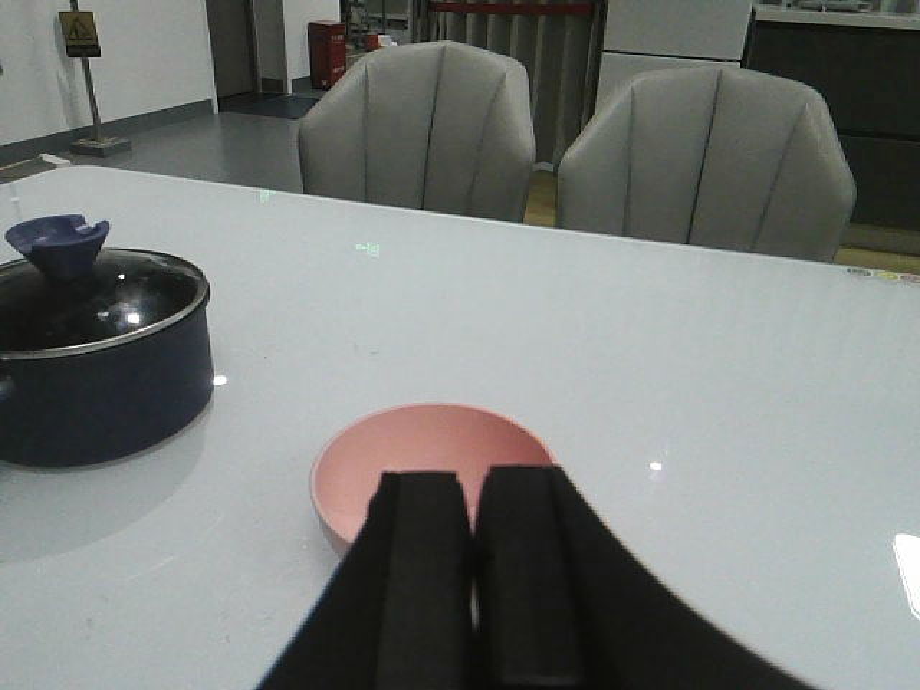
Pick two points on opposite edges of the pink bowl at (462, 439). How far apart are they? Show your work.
Physical size ≈ 13.6 cm
Edges: (312, 494), (537, 439)
Size in the image = √((537 − 312)² + (494 − 439)²) = 232 px
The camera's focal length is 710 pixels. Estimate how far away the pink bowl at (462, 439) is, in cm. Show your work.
Depth = focal length × physical size / size in the image = 710 × 13.6 / 232 = 41.6 cm
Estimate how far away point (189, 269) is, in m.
0.525
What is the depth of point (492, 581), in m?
0.089
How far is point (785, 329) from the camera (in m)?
0.696
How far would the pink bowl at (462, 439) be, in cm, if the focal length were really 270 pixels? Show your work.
Depth = focal length × physical size / size in the image = 270 × 13.6 / 232 = 15.8 cm
